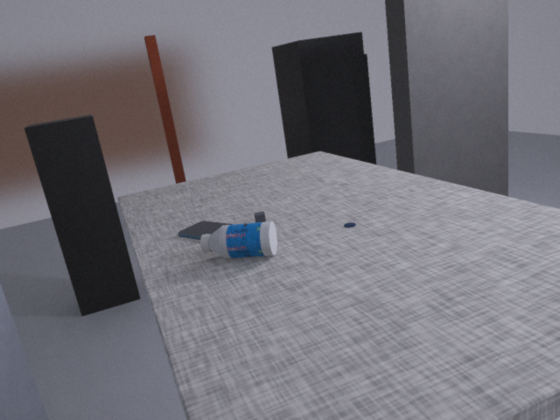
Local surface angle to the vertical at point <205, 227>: 90 degrees
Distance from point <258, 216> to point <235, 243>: 0.177m
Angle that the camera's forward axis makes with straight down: 73 degrees
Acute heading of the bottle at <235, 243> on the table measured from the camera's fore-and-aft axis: 77 degrees
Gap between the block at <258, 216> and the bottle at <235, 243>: 0.120m
